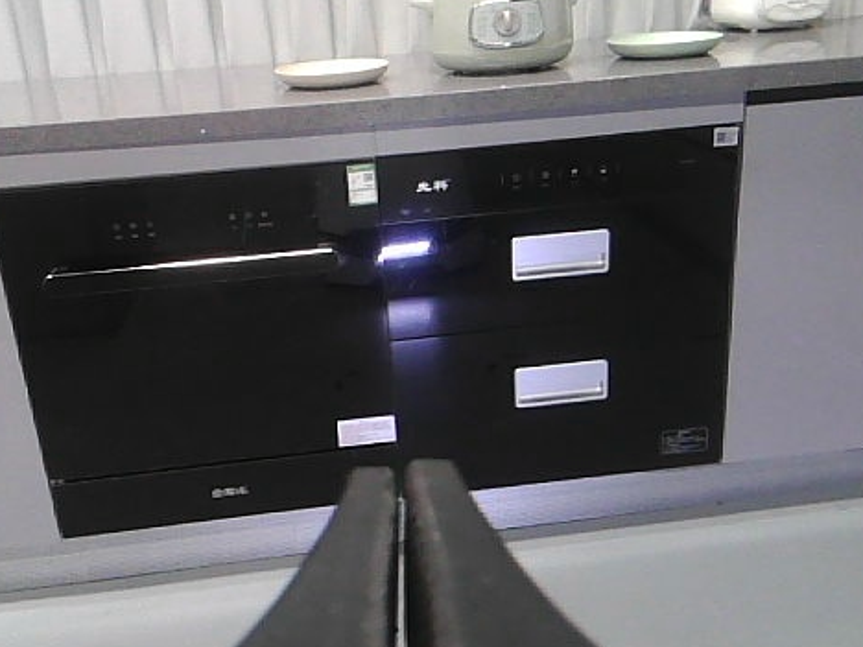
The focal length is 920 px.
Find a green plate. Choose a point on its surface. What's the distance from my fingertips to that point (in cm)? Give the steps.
Where the fingertips would meet: pixel (399, 529), depth ~ 12.0 cm
Green plate: pixel (662, 43), depth ~ 164.6 cm
Ahead = object depth - fingertip depth = 164.6 - 12.0 = 152.6 cm
Right of the fingertips ~ 47.1 cm
Down from the fingertips ~ -48.5 cm
Total distance = sqrt(ahead**2 + right**2 + down**2) = sqrt(152.6**2 + 47.1**2 + (-48.5)**2) = 166.9 cm
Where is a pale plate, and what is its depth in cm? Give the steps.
Position in the image: (331, 72)
Opposite edges: (277, 78), (386, 70)
Apparent span = sqrt((386 - 277)**2 + (78 - 70)**2) = 109 px
Real span ~ 17.7 cm
Depth = focal length * real span / apparent span = 920 * 17.7 / 109 = 149.4 cm
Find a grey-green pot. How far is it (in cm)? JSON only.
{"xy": [500, 28], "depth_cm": 145.5}
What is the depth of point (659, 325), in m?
1.567
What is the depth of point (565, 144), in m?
1.436
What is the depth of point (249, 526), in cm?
171.7
